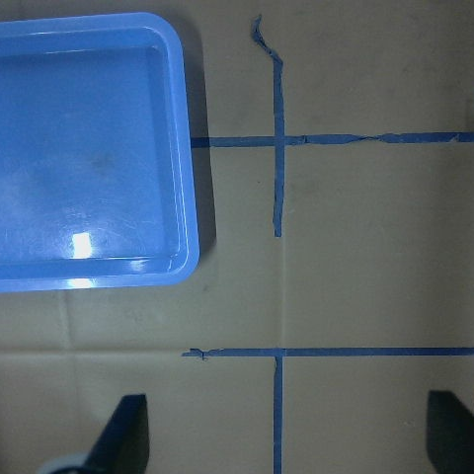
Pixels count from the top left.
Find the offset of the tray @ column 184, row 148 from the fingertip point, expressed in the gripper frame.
7.8 centimetres left, then 11.1 centimetres up, then 29.9 centimetres forward
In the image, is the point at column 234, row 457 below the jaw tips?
yes
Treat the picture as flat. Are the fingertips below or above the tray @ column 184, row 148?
below
